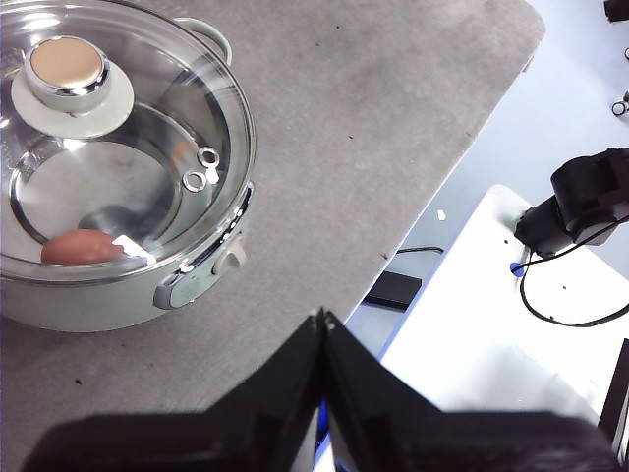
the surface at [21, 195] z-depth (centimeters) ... 36.6
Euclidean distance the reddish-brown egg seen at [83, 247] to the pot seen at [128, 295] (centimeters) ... 4.5
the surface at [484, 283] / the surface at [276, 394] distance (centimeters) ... 48.6
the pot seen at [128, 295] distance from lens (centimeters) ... 30.9
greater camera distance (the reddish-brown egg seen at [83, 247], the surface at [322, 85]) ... surface at [322, 85]
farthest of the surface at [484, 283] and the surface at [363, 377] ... surface at [484, 283]
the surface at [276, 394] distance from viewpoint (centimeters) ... 8.4
